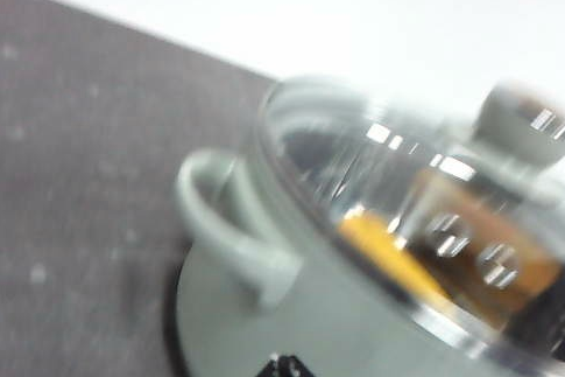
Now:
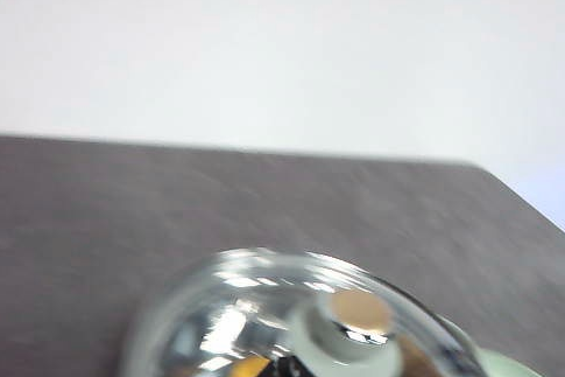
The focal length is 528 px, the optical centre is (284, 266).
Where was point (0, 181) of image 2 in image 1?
[100, 53]
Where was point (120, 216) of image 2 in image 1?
[211, 112]
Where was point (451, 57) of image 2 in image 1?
[561, 56]
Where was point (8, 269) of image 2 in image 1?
[98, 115]
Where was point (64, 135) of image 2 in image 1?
[166, 41]
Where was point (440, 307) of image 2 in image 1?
hidden
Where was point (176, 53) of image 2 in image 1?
out of view
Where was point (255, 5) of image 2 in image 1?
out of view
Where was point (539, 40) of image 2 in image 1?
out of view
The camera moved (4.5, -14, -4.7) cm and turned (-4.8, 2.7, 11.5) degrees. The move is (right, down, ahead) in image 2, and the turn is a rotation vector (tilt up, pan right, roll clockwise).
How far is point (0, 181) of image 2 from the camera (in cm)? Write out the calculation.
Match in image 1: (100, 53)
Lens distortion: small
Corrected for the turn = (100, 53) rotated by (4.8, -2.7, -11.5) degrees = (19, 42)
Disparity in y = 42 − 181 = -139 px
Pixels from centre = 42 − 266 = -224 px
Depth = (focal length × move down − pixels from centre × move ahead) ÷ disparity = (528 × (-14) − (-224) × (-4.7)) ÷ (-139) = (-7392 − 1052.8) ÷ (-139) = -8444.8 ÷ (-139) = 60.8 cm
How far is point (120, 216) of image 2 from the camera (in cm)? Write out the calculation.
Match in image 1: (211, 112)
Lens distortion: small
Corrected for the turn = (211, 112) rotated by (4.8, -2.7, -11.5) degrees = (148, 82)
Disparity in y = 82 − 216 = -134 px
Pixels from centre = 82 − 266 = -184 px
Depth = (focal length × move down − pixels from centre × move ahead) ÷ disparity = (528 × (-14) − (-184) × (-4.7)) ÷ (-134) = (-7392 − 864.8) ÷ (-134) = -8256.8 ÷ (-134) = 61.6 cm
